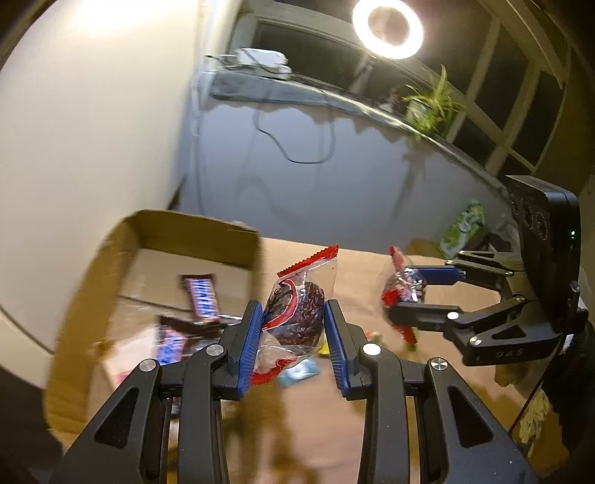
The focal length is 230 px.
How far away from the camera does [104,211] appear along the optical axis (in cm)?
22.1

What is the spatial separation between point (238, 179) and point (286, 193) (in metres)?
0.162

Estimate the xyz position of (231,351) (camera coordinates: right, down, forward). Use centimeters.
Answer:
(-2.4, 3.9, 7.9)

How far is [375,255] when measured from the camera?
1.237ft

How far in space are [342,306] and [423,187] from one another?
27.75 inches

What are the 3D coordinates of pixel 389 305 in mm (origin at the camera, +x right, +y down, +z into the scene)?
(70, 41, 152)

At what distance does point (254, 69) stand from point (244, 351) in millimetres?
635

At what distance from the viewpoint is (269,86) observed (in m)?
0.478

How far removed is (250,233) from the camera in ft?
0.809

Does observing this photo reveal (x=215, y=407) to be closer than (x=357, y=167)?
Yes

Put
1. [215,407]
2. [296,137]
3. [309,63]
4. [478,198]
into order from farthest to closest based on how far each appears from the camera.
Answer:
[478,198], [309,63], [296,137], [215,407]

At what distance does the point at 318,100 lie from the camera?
20.28 inches

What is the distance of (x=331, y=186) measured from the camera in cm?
72.9

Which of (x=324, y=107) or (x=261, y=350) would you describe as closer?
(x=261, y=350)

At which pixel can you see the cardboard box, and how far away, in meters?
[193, 238], 0.253 meters

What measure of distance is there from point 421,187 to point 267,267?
73.4 centimetres

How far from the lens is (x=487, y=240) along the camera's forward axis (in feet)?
2.752

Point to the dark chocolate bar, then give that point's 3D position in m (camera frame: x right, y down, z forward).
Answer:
[203, 298], at (-0.089, 0.049, 0.210)

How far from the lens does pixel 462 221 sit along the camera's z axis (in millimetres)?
812

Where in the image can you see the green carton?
(462, 227)
